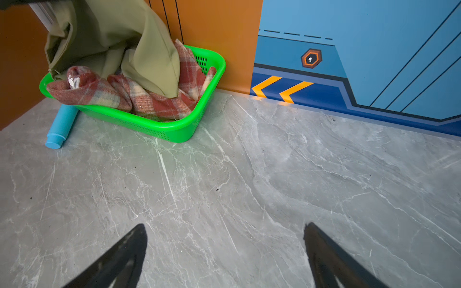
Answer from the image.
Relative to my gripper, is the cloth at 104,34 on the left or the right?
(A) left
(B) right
A
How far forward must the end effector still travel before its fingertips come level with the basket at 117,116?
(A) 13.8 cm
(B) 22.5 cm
B
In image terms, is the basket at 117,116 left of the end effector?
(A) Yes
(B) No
A
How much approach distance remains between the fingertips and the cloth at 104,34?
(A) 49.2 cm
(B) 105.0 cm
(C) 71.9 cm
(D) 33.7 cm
D
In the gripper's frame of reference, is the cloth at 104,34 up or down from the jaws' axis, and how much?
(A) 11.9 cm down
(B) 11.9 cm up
B
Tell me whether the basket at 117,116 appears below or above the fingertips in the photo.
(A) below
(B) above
B
